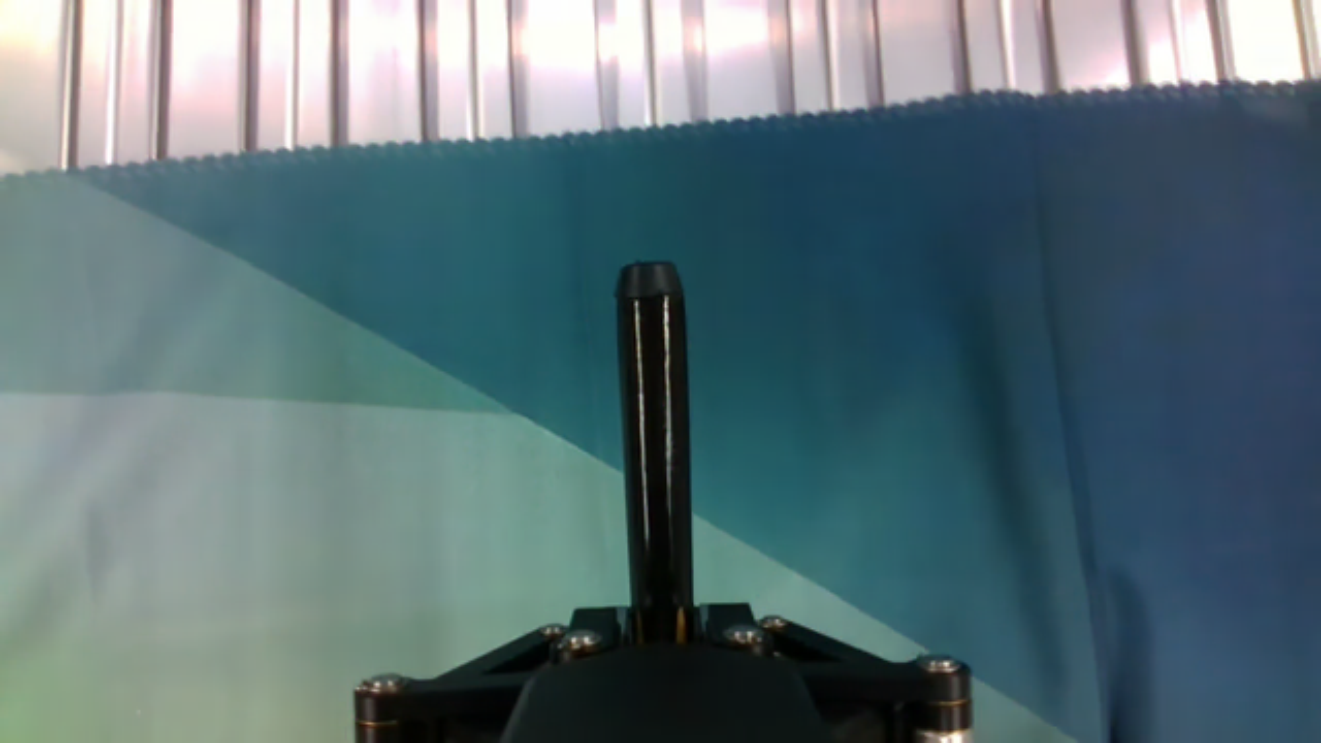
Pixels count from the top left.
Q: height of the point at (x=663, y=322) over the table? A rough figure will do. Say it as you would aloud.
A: Two hundred forty-seven millimetres
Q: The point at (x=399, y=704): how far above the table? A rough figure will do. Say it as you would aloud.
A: Two hundred sixty-five millimetres
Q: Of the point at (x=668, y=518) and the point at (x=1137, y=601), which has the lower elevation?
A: The point at (x=1137, y=601)
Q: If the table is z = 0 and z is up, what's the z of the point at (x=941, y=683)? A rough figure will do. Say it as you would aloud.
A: Two hundred sixty-five millimetres
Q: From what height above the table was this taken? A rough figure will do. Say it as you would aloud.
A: Three hundred ninety-four millimetres
